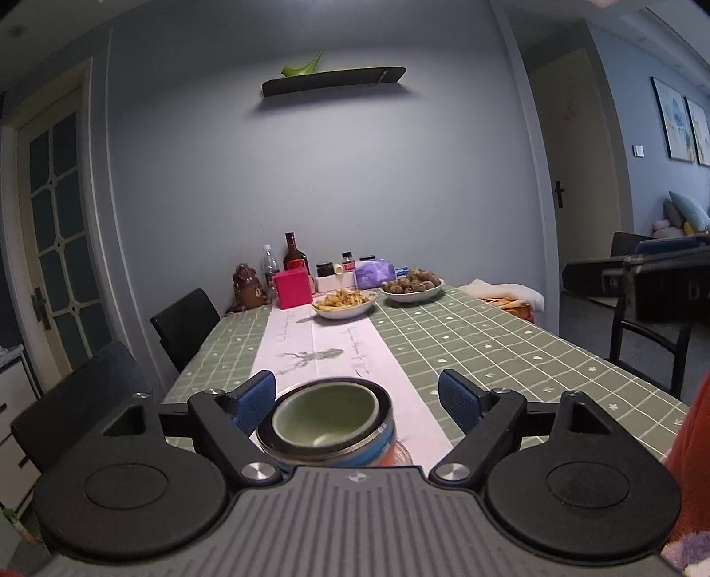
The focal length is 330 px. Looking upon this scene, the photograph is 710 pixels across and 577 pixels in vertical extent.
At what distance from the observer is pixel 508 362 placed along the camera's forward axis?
510mm

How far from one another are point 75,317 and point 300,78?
1.660 m

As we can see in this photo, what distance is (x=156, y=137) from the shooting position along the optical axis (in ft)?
3.693

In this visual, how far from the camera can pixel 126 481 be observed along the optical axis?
4.7cm

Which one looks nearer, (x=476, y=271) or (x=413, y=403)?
(x=413, y=403)

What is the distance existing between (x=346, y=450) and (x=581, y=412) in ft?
0.651

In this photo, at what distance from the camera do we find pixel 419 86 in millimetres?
1280

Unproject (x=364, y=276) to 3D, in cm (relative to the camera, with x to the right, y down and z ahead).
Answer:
(2.7, -7.3, 119.4)

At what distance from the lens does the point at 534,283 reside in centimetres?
158.7

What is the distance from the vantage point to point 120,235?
3.882ft

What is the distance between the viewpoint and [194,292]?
3.635 feet

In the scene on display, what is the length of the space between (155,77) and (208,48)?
277 mm

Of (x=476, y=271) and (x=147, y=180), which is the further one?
(x=476, y=271)

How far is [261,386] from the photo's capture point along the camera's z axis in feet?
0.427

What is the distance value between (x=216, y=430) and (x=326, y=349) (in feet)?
2.132

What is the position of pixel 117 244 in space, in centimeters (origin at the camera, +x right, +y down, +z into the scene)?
(-106.7, -23.1, 118.3)

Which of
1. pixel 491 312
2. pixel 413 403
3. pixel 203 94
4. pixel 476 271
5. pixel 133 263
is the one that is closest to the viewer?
pixel 413 403

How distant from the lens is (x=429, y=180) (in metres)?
1.382

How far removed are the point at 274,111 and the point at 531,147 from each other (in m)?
1.276

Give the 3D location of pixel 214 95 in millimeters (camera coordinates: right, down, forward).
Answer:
(-611, -862, 1134)

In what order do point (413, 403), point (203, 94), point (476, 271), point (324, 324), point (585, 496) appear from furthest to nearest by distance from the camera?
point (476, 271) → point (203, 94) → point (324, 324) → point (413, 403) → point (585, 496)

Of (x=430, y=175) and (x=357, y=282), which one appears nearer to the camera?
(x=357, y=282)

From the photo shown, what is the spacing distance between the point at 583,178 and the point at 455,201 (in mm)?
1662
